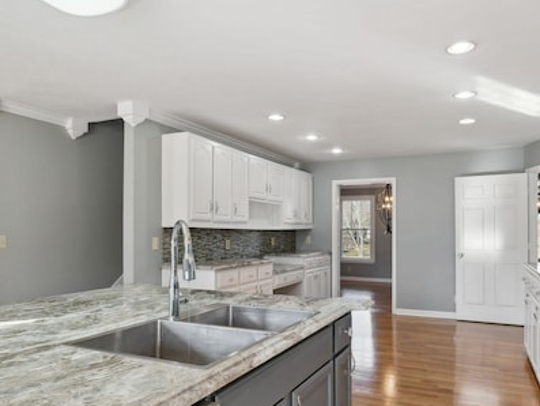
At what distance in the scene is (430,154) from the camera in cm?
584

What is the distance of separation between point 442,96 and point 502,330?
3.13 m

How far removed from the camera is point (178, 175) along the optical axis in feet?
13.1

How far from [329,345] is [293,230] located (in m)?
5.06

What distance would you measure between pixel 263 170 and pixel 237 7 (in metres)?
3.13

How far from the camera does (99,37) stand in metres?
2.51

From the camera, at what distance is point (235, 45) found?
257cm

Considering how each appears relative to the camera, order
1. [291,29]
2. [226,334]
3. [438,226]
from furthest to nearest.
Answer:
[438,226]
[291,29]
[226,334]

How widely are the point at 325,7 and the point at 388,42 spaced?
54 centimetres

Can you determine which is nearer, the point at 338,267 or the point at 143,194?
the point at 143,194

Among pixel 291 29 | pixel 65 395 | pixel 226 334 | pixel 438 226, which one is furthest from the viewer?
pixel 438 226

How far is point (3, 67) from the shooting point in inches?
119

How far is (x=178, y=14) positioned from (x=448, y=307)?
16.6ft

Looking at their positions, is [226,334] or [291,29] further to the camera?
[291,29]

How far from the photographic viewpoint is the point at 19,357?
116 cm

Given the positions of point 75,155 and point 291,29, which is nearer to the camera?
point 291,29

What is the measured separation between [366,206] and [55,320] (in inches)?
360

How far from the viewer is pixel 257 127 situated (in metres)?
4.54

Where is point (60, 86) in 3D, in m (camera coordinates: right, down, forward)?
(-1.62, -0.89, 3.40)

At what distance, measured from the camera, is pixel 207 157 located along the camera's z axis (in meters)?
4.22

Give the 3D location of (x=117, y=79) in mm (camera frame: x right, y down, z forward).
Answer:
(-1116, -898, 3216)

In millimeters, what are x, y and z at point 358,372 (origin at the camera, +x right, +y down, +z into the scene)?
(774, 1478, 3459)

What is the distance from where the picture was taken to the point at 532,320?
3253 mm
